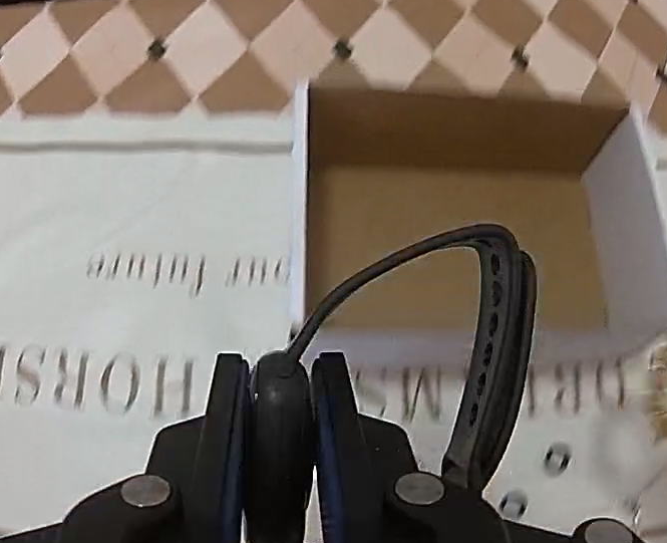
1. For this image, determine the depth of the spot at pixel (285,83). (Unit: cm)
36.5 cm
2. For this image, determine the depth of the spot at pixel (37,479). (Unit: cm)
27.1 cm
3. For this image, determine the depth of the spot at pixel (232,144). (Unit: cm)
34.7 cm
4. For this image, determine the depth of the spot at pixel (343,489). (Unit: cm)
8.2 cm
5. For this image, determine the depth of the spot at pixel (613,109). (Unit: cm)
29.6 cm
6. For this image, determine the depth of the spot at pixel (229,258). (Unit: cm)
32.2 cm
